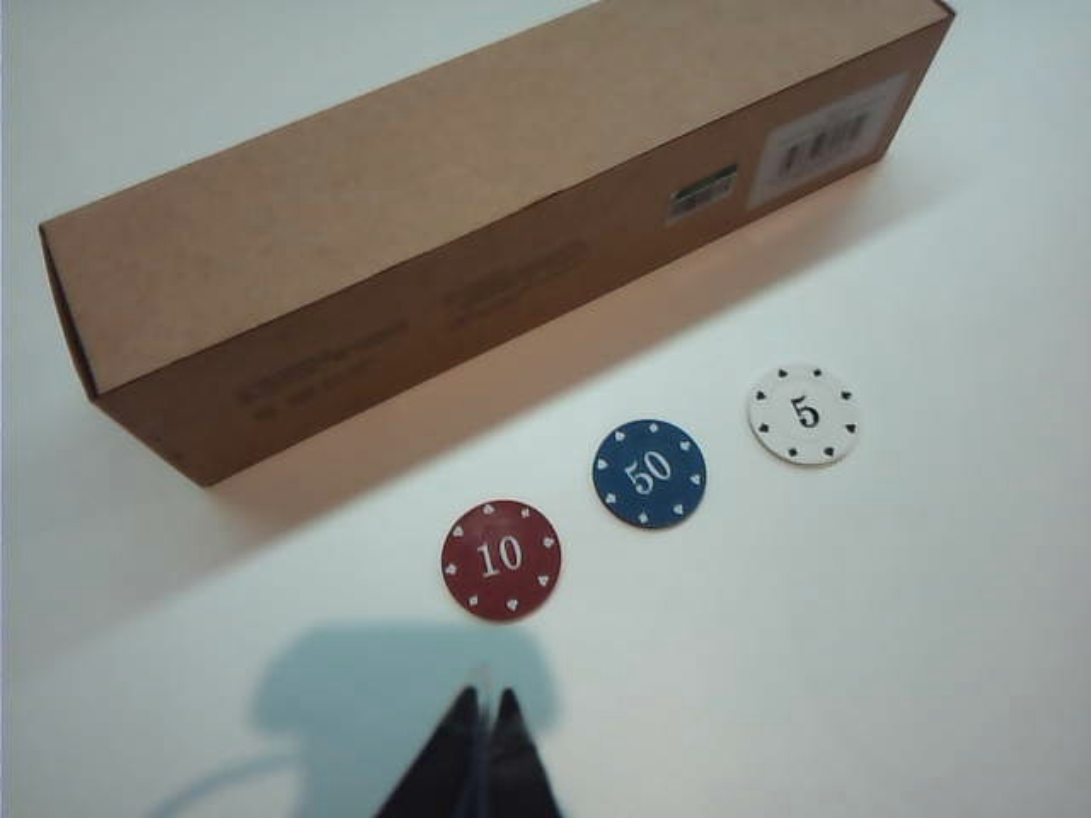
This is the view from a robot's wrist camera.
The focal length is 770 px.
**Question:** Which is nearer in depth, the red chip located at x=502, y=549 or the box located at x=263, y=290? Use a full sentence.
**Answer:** In the depth comparison of the red chip located at x=502, y=549 and the box located at x=263, y=290, the closer one is the box.

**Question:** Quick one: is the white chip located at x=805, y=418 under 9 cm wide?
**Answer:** Yes

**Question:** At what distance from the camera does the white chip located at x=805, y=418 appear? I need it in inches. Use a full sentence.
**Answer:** The white chip located at x=805, y=418 sits 10.7 in from the camera.

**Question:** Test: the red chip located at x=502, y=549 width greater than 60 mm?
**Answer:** No

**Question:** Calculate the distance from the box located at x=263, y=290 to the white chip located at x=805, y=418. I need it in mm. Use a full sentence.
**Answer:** The direct distance between the box located at x=263, y=290 and the white chip located at x=805, y=418 works out to 181 mm.

